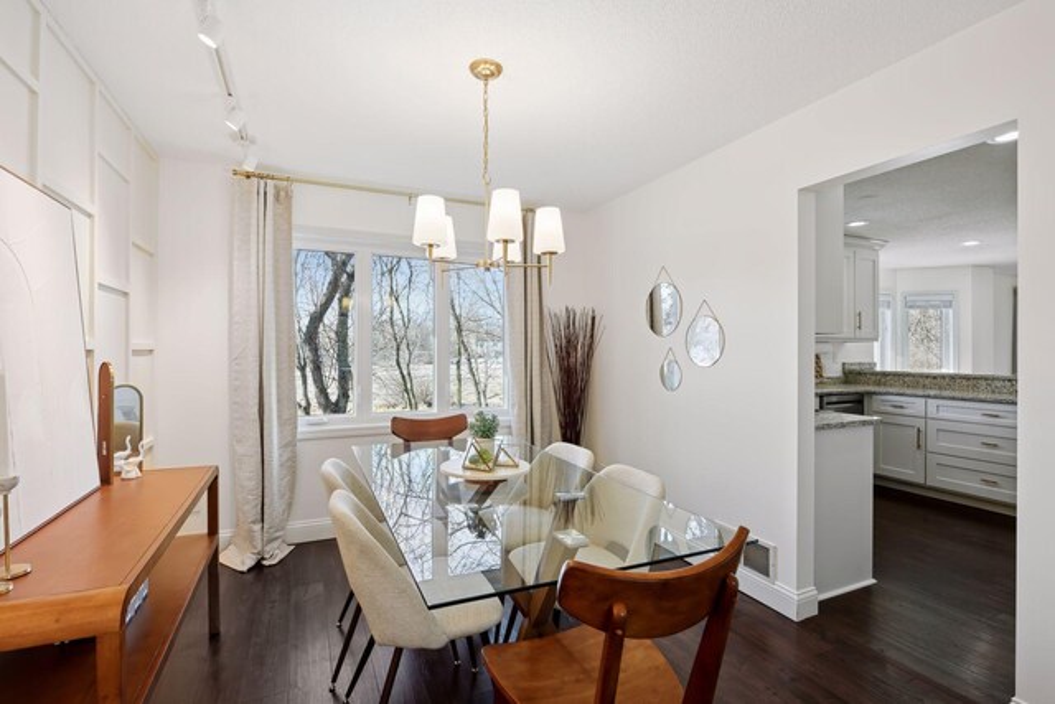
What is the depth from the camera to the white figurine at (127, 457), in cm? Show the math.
Edges: (128, 435), (128, 479)
Physical size parallel to the image plane ≈ 17.1 cm
Size in the image = 479 - 435 = 44 px
Focal length ≈ 510 px
Depth = focal length · physical size / size in the image = 510 · 17.1 / 44 = 198.2 cm
